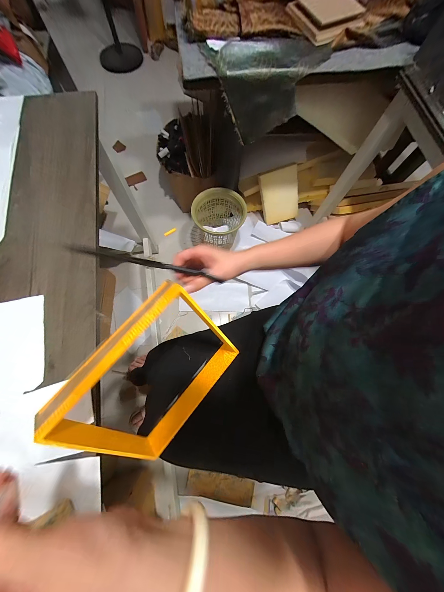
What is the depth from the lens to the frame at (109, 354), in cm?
33.0
